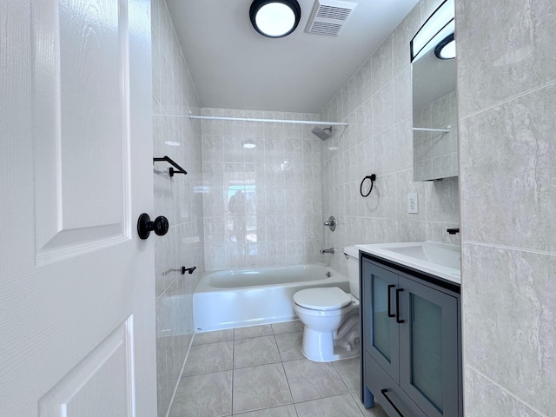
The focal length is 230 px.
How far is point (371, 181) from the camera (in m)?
1.872
